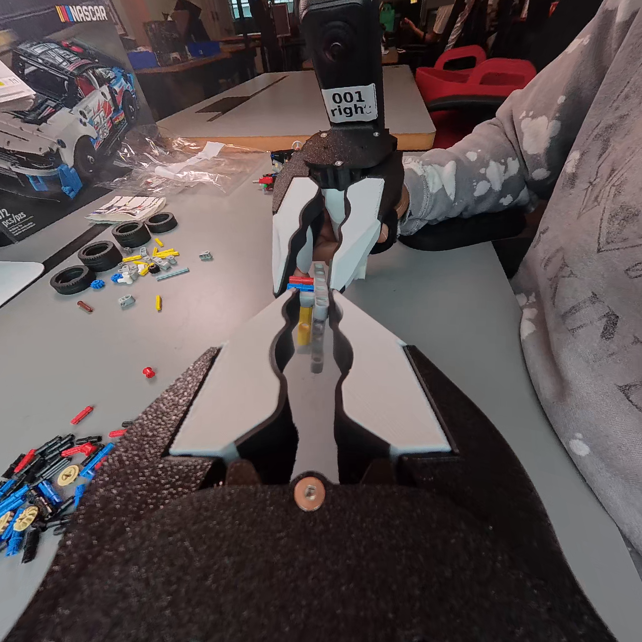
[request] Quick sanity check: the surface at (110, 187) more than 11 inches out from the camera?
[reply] Yes.
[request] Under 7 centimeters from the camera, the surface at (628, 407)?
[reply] No.
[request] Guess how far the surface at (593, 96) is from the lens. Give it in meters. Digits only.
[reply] 0.240
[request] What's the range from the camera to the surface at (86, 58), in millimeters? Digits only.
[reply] 460
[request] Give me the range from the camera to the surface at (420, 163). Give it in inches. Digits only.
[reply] 12.2
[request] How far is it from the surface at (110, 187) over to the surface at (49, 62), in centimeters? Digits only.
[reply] 17.6
